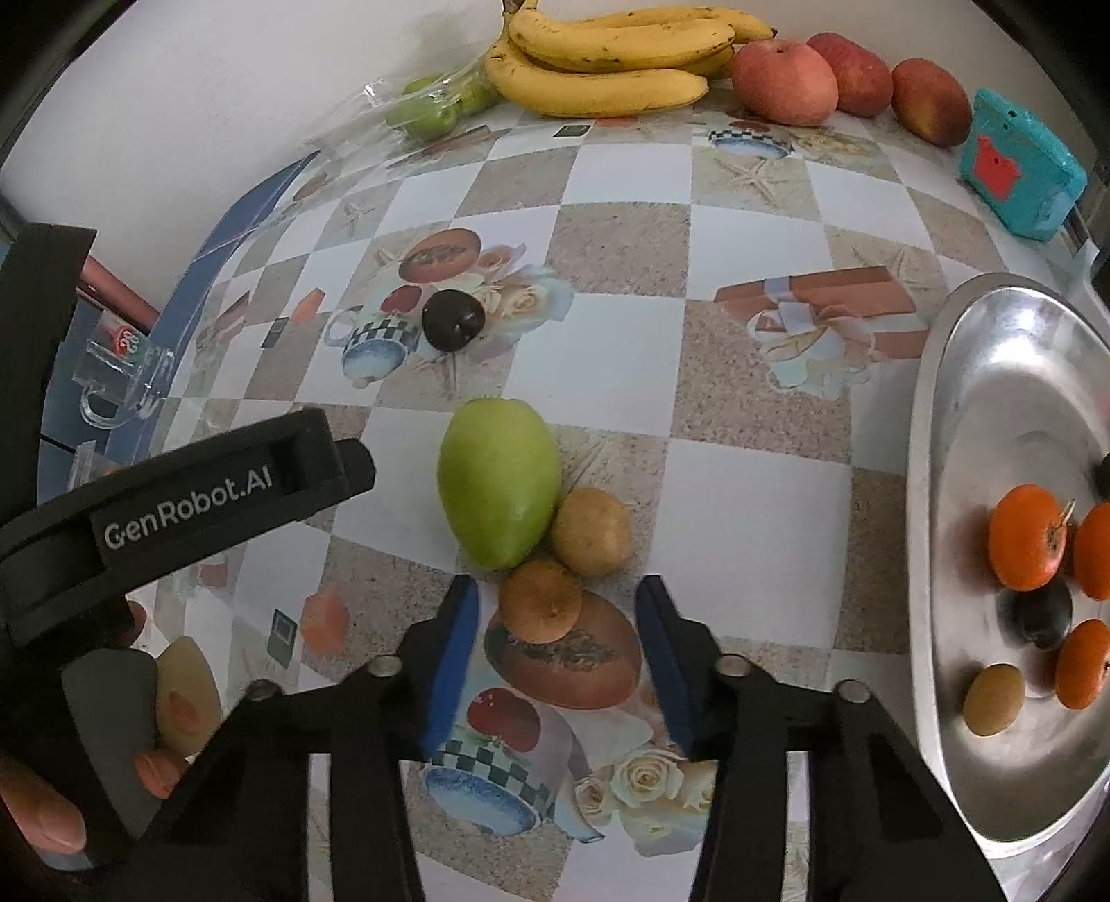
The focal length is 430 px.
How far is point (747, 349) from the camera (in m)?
0.140
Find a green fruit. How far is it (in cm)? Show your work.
Location: (499, 455)
Edges: (499, 398), (499, 569)
Size in the image = 569 - 398 = 171 px
True size ≈ 5.0 cm
Distance = focal length · true size / size in the image = 430 · 5.0 / 171 = 12.6 cm
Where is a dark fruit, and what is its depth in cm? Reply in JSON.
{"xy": [452, 320], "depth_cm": 16.2}
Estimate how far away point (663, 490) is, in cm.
13.6
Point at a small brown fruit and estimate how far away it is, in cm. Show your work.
Location: (591, 531)
Edges: (591, 487), (591, 577)
Size in the image = 577 - 487 = 90 px
True size ≈ 2.6 cm
Distance = focal length · true size / size in the image = 430 · 2.6 / 90 = 12.4 cm
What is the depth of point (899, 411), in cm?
11.6
